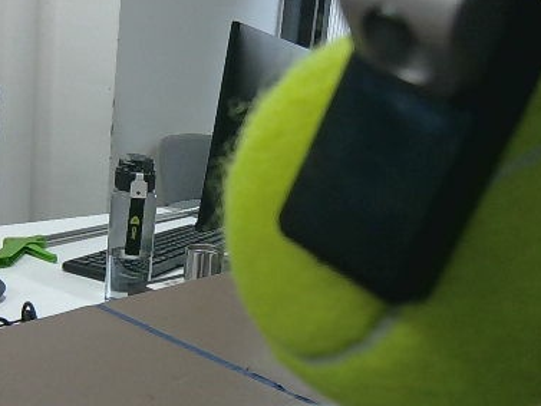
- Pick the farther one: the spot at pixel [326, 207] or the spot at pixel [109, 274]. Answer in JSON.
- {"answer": "spot at pixel [109, 274]"}
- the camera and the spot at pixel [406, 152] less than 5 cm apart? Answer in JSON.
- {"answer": false}
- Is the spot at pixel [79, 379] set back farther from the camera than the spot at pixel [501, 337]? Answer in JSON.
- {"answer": true}
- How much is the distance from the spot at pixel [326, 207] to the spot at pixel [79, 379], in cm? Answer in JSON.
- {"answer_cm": 50.6}
